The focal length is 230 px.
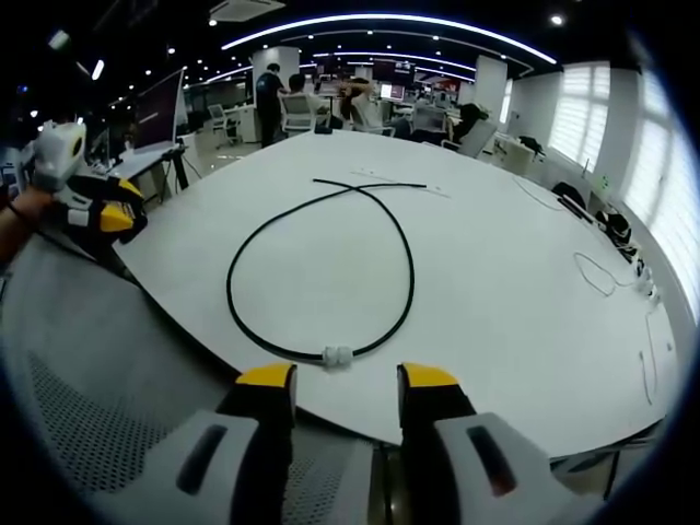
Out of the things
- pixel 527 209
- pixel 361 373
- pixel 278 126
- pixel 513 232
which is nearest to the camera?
pixel 361 373

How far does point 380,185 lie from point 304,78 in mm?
2392

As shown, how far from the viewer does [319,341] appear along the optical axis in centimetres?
25.6

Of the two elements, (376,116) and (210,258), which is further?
(376,116)

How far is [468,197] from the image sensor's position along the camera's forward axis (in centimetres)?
56.8

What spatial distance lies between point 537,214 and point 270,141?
3.702 metres

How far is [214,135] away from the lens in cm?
354.1

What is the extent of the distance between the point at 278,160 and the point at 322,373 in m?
0.706

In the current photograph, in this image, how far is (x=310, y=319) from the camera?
277 mm

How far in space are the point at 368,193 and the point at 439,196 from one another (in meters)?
0.192

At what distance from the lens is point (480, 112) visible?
1.707 metres

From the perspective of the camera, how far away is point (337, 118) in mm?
2719

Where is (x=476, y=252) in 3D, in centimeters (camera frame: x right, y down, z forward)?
(24.1, -2.4, 39.0)

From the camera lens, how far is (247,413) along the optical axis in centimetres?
6.5

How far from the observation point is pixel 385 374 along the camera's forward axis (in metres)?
0.229

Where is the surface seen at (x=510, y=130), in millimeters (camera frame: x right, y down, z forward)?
(3448, -2870, 3406)

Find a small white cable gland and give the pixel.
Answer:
[336, 354]

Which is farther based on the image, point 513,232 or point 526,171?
point 526,171
